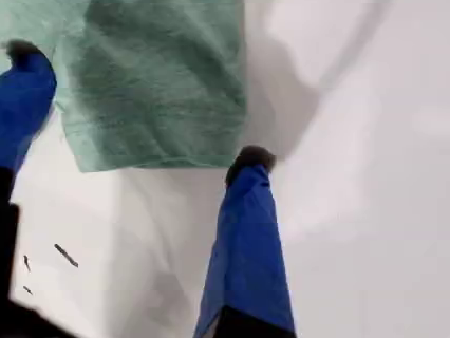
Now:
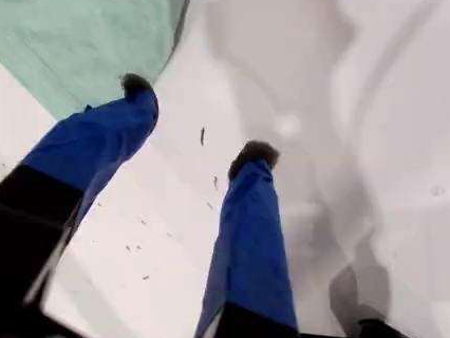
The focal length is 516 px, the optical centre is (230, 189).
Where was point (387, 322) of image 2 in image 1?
out of view
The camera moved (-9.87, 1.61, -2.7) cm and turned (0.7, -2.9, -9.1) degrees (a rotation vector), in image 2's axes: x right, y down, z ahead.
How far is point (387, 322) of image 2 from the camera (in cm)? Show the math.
Match in image 1: out of view, so can't triangulate
Depth ~ 30.0 cm
